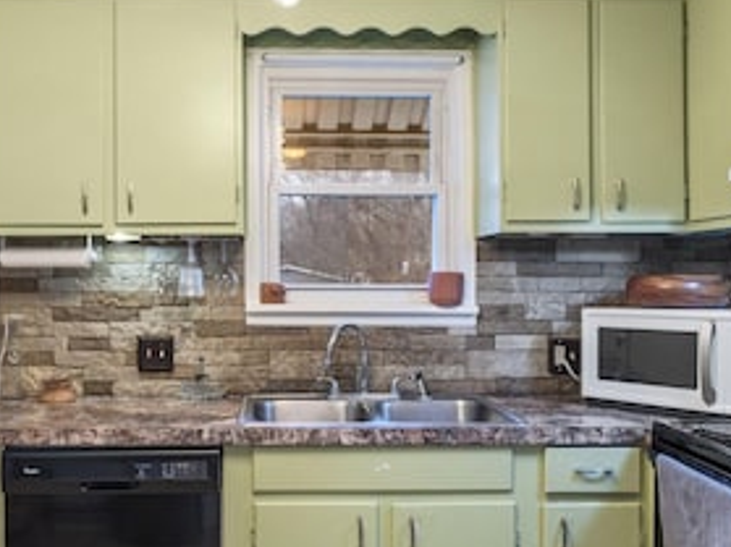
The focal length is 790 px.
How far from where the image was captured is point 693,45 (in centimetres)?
271

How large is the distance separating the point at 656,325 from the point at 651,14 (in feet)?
3.39

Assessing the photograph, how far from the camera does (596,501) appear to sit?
7.72ft

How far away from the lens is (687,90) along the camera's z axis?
274 centimetres

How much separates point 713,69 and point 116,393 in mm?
2216

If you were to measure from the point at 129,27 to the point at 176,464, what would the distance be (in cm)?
139

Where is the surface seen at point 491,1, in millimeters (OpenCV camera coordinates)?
(396, -892, 2676)

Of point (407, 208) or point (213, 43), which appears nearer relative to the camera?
point (213, 43)

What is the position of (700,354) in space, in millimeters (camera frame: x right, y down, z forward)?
(927, 230, 2377)

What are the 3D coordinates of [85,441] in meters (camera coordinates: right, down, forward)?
(-0.78, 0.46, 2.11)

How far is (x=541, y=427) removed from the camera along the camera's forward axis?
7.60 ft

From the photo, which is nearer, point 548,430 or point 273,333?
point 548,430

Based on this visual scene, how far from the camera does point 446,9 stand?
105 inches

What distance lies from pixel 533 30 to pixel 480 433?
133 centimetres

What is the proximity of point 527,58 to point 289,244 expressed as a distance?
40.6 inches

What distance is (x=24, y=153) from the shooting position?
243cm

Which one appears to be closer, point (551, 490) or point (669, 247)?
point (551, 490)

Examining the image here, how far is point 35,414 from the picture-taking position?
91.9 inches

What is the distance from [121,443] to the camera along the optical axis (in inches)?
83.5

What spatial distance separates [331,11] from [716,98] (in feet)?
3.98

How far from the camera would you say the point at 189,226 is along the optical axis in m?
2.53
